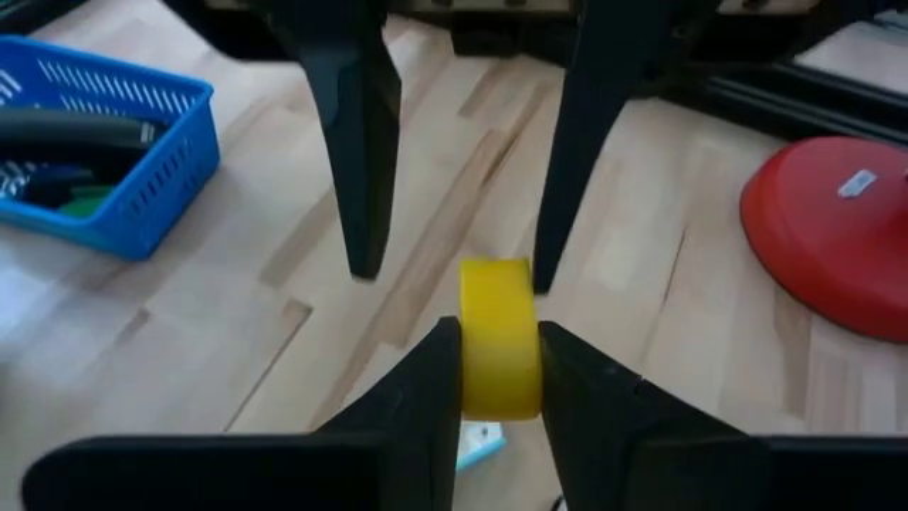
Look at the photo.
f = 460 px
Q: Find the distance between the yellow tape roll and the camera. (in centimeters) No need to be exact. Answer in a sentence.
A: The yellow tape roll lies at roughly 10 cm from the camera.
